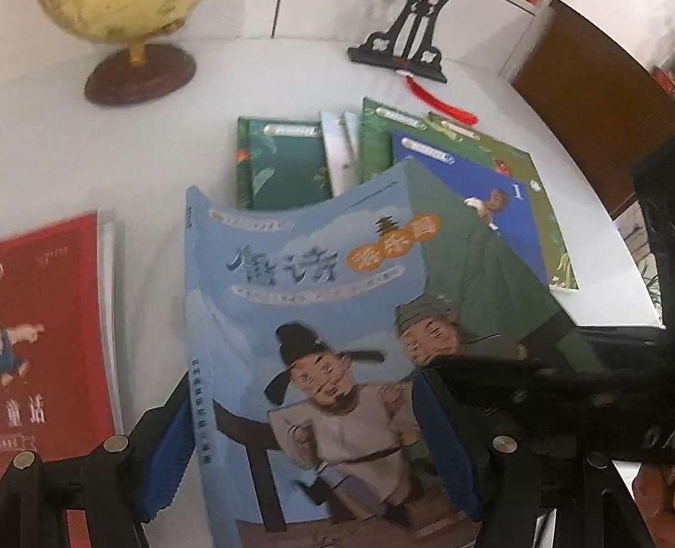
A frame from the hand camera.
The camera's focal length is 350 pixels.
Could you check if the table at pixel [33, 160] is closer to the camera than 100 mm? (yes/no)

No

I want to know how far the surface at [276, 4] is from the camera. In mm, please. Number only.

369

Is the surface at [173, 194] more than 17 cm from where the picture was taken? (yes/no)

Yes

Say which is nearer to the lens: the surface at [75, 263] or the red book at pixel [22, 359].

red book at pixel [22, 359]

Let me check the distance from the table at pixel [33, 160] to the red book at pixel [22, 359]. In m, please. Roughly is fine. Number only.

0.21

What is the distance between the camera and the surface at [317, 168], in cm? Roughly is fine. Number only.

28

